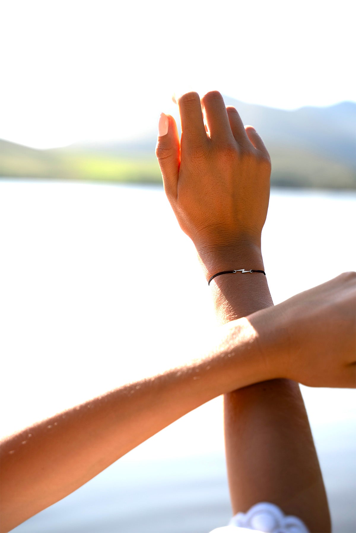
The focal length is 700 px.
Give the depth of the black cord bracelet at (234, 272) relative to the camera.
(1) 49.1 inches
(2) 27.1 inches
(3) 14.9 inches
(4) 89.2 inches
2

